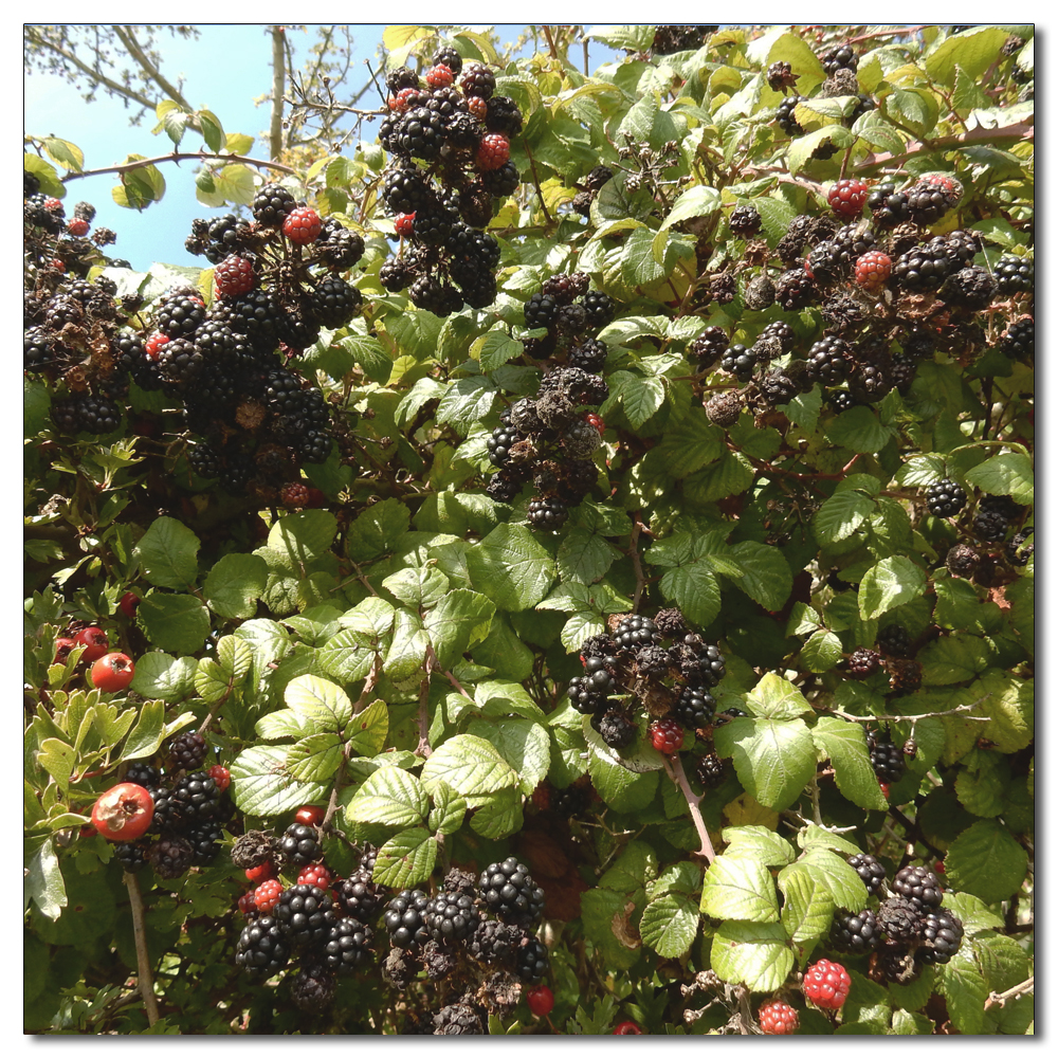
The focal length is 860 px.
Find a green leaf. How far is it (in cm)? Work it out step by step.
Location: (468, 767)
Edge pixels: (424, 764), (516, 772)
Apparent size = sqrt((516 - 424)**2 + (772 - 764)**2) = 92 px
Real size ~ 3.0 cm
Distance from the camera = focal length * real size / apparent size = 860 * 3.0 / 92 = 28.0 cm
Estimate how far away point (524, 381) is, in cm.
35.4
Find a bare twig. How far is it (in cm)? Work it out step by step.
Location: (142, 949)
Edge pixels: (127, 871), (152, 1024)
Apparent size = sqrt((152 - 127)**2 + (1024 - 871)**2) = 155 px
Real size ~ 5.4 cm
Distance from the camera = focal length * real size / apparent size = 860 * 5.4 / 155 = 30.0 cm
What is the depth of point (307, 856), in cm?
26.8
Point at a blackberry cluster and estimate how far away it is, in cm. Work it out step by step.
Location: (447, 181)
Edge pixels: (442, 314), (449, 46)
Apparent size = sqrt((449 - 442)**2 + (314 - 46)**2) = 268 px
Real size ~ 10.3 cm
Distance from the camera = focal length * real size / apparent size = 860 * 10.3 / 268 = 33.1 cm
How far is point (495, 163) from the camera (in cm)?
32.8
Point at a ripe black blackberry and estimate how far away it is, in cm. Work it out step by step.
Location: (406, 918)
Edge pixels: (404, 948), (409, 889)
Apparent size = sqrt((409 - 404)**2 + (948 - 889)**2) = 59 px
Real size ~ 1.8 cm
Distance from the camera = focal length * real size / apparent size = 860 * 1.8 / 59 = 26.2 cm
